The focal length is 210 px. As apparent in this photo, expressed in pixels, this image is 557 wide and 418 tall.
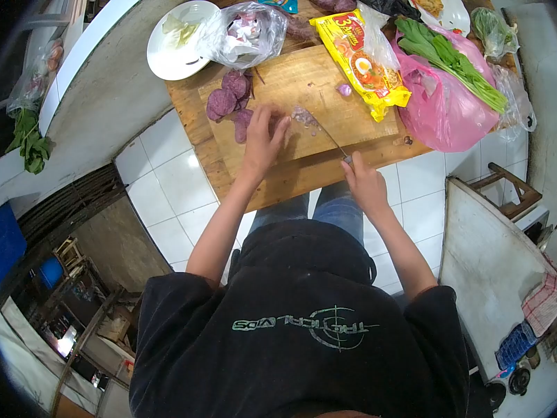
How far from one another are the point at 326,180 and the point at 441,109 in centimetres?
32.4

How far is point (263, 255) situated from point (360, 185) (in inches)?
9.35

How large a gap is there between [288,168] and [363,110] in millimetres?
219

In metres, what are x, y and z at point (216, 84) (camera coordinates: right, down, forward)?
(-0.136, -0.264, 0.387)

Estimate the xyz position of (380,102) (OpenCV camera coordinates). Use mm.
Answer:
(185, -199, 330)

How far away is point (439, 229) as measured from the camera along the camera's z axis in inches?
53.37

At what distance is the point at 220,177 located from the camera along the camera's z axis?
0.53 meters

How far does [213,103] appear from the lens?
1.290 ft

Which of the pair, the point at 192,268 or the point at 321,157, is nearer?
the point at 192,268

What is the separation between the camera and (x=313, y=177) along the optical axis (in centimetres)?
51.3

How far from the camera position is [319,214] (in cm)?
62.5

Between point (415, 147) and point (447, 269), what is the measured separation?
1.53 meters

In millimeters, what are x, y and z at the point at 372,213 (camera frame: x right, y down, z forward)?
(188, 9, 402)

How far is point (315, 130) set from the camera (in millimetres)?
422

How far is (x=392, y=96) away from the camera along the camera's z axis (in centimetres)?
31.2

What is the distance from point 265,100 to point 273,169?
0.17 meters

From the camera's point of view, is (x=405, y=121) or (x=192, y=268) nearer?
(x=192, y=268)

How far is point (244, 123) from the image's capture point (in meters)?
0.42

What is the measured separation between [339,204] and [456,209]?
115.4 centimetres

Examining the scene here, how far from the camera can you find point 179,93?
0.43 meters
